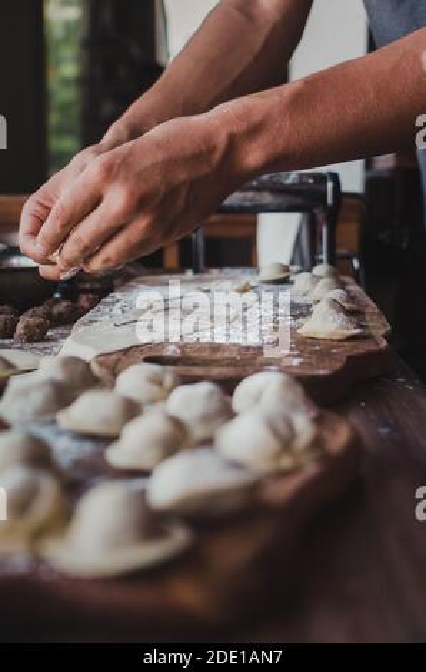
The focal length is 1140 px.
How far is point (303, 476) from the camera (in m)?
0.47
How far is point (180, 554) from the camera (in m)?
0.42
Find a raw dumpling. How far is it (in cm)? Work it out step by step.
Location: (113, 535)
Endpoints: (40, 548), (185, 526)
Span in the image = √((185 - 40)² + (548 - 526)²) = 147 px
Actual span ≈ 5.5 cm
Distance = focal length × actual span / span in the image = 1140 × 5.5 / 147 = 42.7 cm
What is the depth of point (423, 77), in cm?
64.0
